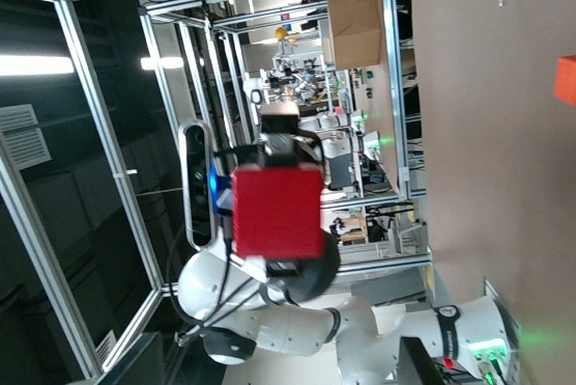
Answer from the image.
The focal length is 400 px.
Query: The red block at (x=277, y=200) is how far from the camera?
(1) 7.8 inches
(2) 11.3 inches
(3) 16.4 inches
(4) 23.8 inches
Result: (2)
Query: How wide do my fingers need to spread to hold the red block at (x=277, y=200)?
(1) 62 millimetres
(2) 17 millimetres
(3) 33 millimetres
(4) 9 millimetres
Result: (1)
